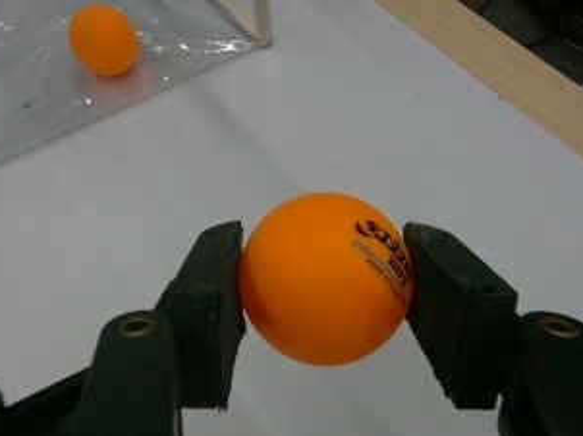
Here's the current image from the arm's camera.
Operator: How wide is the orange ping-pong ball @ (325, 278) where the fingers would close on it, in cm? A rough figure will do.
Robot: 3
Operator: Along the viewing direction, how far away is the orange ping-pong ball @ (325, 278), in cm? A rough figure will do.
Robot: 7
